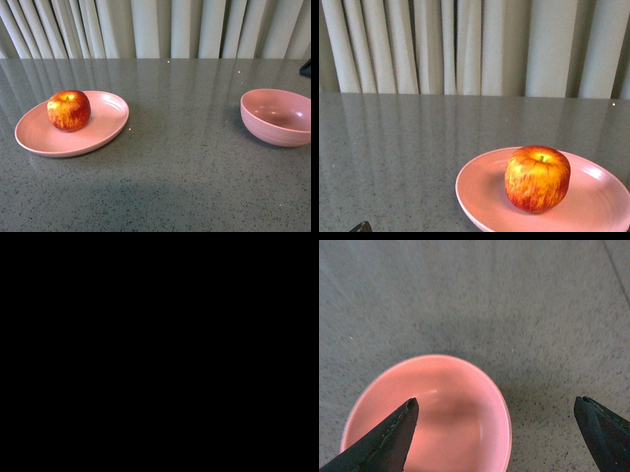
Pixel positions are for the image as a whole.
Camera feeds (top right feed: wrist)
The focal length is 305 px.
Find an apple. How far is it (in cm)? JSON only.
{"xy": [538, 178], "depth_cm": 30.4}
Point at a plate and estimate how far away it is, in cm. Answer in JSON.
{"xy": [589, 218], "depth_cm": 33.0}
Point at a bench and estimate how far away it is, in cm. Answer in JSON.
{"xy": [338, 165], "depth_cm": 43.6}
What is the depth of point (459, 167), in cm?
43.6
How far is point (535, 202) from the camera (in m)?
0.315
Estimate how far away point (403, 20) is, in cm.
64.7
